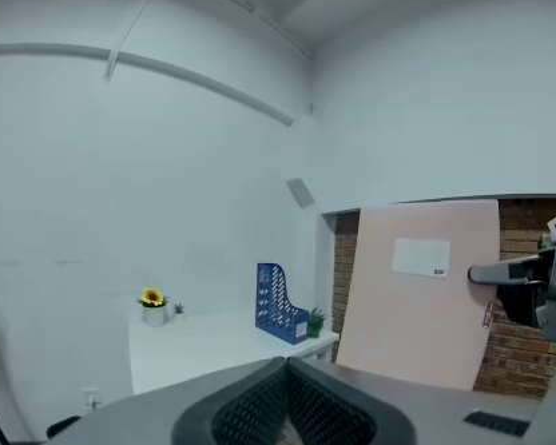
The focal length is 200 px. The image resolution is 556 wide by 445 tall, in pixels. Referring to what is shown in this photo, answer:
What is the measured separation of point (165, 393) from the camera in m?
0.056

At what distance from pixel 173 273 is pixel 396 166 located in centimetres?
134.8

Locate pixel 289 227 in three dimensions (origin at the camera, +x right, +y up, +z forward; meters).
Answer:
(0.080, -0.036, 1.422)

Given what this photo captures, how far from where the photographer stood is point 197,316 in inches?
36.85

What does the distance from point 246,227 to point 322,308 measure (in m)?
0.782

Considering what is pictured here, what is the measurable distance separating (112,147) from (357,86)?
62.49 inches

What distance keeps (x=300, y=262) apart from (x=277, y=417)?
1373 mm

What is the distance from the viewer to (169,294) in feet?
2.881

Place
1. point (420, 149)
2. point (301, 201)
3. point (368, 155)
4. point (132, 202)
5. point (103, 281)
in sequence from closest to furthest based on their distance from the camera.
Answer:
point (103, 281) → point (132, 202) → point (420, 149) → point (368, 155) → point (301, 201)

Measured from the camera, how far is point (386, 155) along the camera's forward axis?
1138 mm

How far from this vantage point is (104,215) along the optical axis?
74.9 centimetres

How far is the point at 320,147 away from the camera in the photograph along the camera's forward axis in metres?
1.503

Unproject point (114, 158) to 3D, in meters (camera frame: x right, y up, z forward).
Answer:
(-0.752, 0.327, 0.795)

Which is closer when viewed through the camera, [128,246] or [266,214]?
[128,246]

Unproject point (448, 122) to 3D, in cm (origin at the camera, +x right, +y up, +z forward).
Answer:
(92.2, 59.6, 89.0)

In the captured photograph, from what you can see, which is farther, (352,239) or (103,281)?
(352,239)

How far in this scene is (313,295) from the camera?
50.87 inches

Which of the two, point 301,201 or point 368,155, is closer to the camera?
point 368,155

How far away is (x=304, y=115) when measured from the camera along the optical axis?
4.937 ft

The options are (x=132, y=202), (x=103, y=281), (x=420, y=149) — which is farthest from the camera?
(x=420, y=149)

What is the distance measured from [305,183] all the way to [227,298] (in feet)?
2.937

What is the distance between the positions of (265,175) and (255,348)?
1039mm

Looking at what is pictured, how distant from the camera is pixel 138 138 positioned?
2.858 ft
